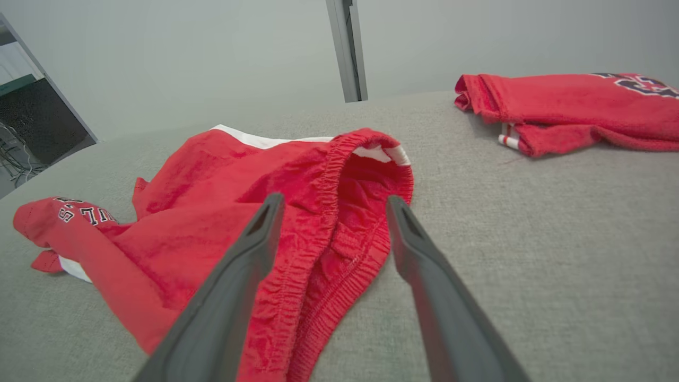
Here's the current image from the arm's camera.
Which has the larger distance to the camera, the surface at (x=111, y=108) or the surface at (x=118, y=162)?
the surface at (x=111, y=108)

Depth of the surface at (x=288, y=94) from the viewer?
about 72.0 cm

How much further away from here is the surface at (x=72, y=269) than the surface at (x=390, y=268)?
about 3.6 cm

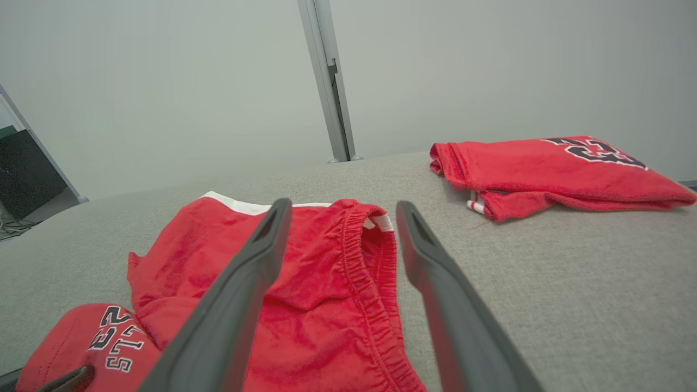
Which has the larger distance to the camera, the surface at (x=546, y=249) or the surface at (x=84, y=51)?
the surface at (x=84, y=51)

Depth of the surface at (x=303, y=22) from the viewer?
about 59.4 cm

How much further away from here is the surface at (x=632, y=124) than the surface at (x=437, y=330)?
about 55.0 cm

